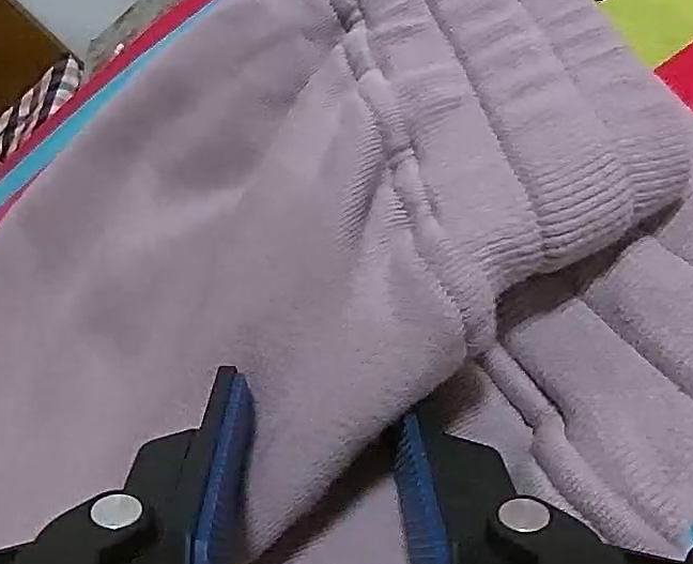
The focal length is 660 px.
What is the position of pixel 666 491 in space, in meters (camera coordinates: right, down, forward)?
(0.048, 0.032, 0.089)

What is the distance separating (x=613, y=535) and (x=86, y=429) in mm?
152

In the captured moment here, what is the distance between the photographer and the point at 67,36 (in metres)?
1.444

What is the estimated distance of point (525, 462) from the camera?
0.342ft

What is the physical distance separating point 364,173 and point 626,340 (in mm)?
61

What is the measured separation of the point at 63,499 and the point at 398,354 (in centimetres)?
11.8

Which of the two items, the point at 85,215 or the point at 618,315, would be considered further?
the point at 85,215

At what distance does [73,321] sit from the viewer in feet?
0.700

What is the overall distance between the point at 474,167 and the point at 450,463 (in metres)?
0.057

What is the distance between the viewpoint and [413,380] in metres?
0.112

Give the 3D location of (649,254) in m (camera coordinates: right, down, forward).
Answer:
(0.053, -0.004, 0.109)

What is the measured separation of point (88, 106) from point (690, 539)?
0.467 meters

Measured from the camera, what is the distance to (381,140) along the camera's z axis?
0.442ft

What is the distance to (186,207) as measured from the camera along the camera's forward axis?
20.2 cm

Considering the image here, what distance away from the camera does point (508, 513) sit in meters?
0.082

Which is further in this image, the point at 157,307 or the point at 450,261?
the point at 157,307

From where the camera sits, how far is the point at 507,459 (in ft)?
0.346

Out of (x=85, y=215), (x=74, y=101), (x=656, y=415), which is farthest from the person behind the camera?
(x=74, y=101)

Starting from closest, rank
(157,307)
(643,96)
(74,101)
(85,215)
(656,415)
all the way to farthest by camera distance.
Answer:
1. (656,415)
2. (643,96)
3. (157,307)
4. (85,215)
5. (74,101)

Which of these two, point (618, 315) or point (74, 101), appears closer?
point (618, 315)

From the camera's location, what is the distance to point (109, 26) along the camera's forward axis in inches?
57.12

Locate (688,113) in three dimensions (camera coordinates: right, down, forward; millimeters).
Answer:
(71, -33, 121)
